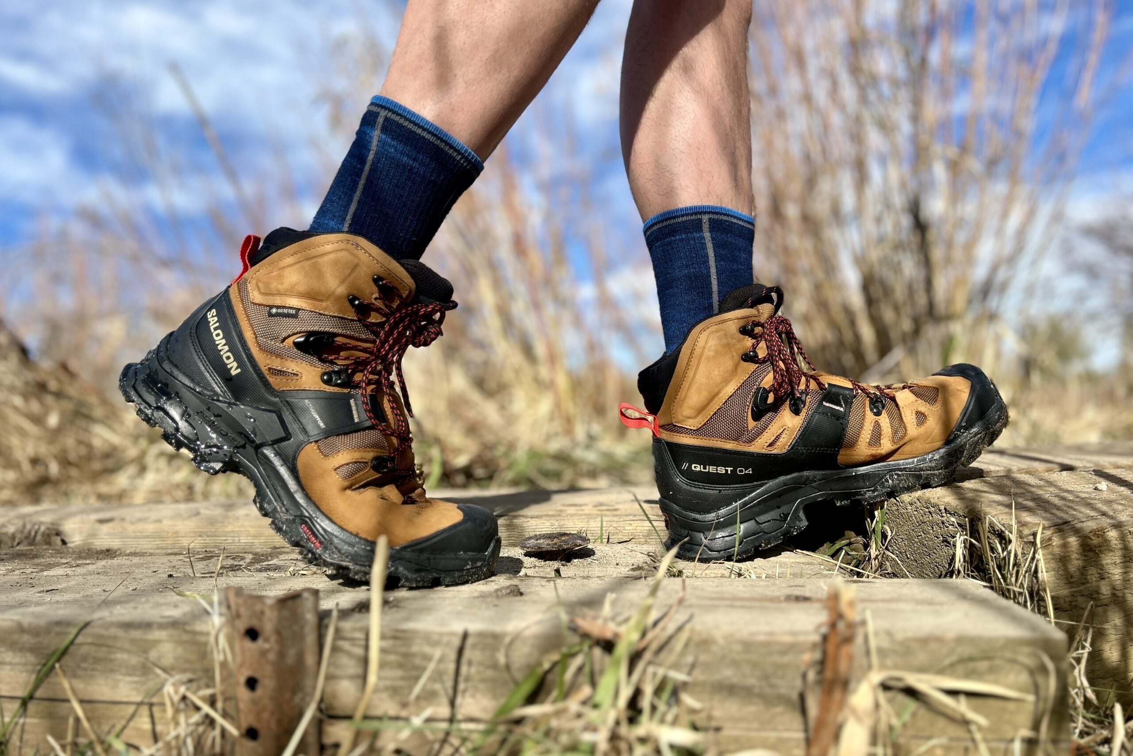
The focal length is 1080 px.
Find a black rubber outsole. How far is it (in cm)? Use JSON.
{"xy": [286, 518], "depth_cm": 77.8}
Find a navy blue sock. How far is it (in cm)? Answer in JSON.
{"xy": [398, 180], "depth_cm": 80.8}
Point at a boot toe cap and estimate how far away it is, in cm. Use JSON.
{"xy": [460, 534], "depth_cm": 76.3}
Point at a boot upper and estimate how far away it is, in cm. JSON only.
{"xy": [775, 424], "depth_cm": 89.0}
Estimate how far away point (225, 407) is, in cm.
80.8
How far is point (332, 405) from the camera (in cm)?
79.9
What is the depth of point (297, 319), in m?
0.796
